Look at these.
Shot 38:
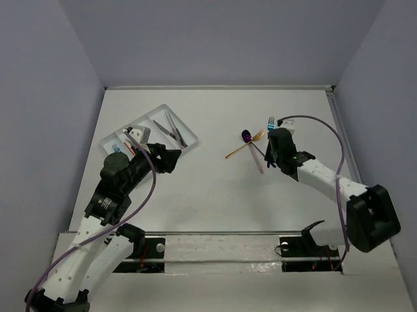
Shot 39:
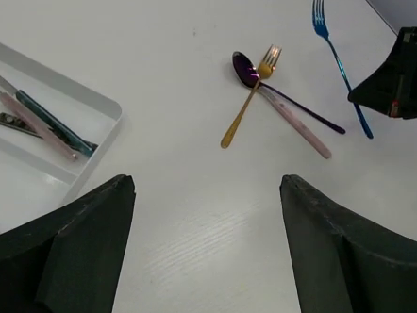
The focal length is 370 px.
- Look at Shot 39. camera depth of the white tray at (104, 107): 449 mm
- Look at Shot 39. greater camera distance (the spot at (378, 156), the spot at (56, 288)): the spot at (378, 156)
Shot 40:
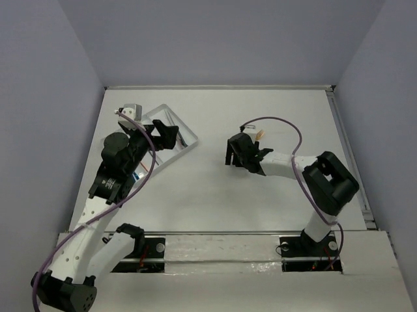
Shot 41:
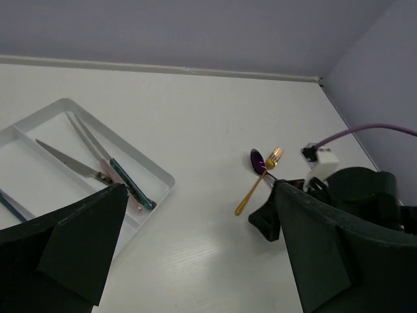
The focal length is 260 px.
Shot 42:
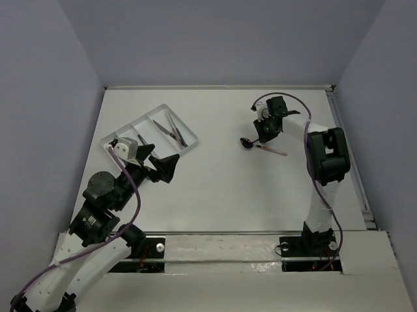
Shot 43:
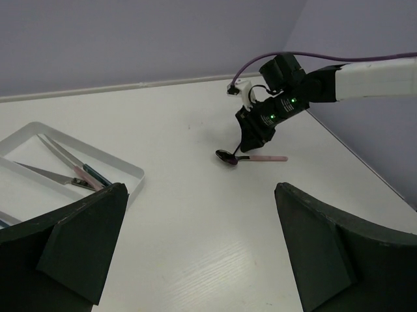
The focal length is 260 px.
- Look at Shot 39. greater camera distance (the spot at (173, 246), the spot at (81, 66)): the spot at (81, 66)
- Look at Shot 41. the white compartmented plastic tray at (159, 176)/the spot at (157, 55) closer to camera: the white compartmented plastic tray at (159, 176)
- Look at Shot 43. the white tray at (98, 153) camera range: 519 mm
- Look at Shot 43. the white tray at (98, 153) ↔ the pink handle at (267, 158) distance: 404 mm
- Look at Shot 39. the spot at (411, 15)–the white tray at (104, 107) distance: 706 mm
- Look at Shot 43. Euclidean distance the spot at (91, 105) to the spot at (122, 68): 152 mm
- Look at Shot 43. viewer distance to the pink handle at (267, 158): 664 mm
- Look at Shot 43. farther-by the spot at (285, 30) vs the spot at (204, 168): 321 mm
